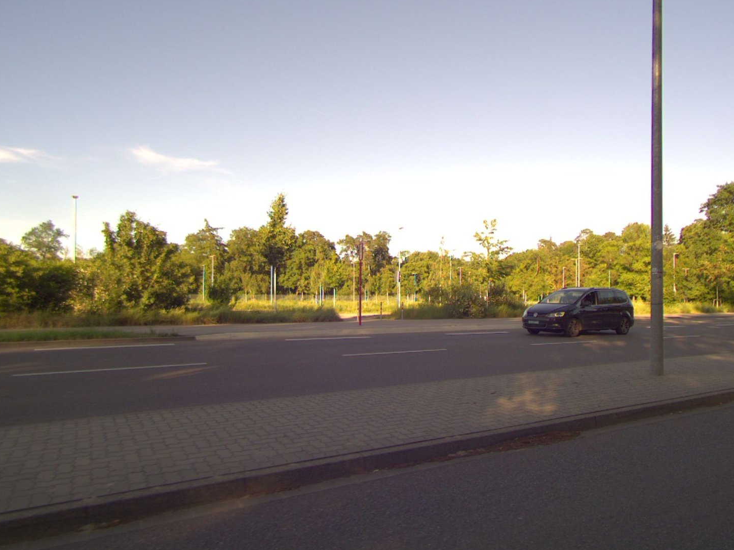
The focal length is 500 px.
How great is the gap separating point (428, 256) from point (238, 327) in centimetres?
4334

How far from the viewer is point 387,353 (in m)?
10.3

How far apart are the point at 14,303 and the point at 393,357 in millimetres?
15743

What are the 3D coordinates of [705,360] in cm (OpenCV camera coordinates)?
(629, 153, 918)

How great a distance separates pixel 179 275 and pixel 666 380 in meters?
19.9

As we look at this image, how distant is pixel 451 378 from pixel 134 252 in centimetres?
1861

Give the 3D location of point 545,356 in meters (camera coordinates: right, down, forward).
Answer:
(3.67, 1.63, 10.21)

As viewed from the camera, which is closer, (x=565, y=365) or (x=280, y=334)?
(x=565, y=365)

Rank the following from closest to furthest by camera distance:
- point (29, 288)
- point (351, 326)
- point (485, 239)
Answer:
point (351, 326) < point (29, 288) < point (485, 239)

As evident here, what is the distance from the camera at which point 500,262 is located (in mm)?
33479

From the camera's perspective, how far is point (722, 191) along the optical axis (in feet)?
253

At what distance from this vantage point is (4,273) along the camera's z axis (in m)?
17.8

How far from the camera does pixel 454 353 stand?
10.4 m

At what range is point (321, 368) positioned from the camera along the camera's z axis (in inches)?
337

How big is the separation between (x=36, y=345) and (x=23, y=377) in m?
3.85

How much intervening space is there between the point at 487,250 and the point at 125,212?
71.5 feet

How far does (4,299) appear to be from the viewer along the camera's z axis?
17969 millimetres

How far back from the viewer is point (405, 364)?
9.04 metres

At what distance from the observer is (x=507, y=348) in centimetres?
1160

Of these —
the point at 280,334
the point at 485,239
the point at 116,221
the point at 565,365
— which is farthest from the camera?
the point at 485,239

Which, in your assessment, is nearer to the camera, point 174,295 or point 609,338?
point 609,338

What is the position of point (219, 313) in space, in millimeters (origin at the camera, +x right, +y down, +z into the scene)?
(-6428, 1619, 21724)

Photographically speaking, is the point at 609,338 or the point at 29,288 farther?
the point at 29,288
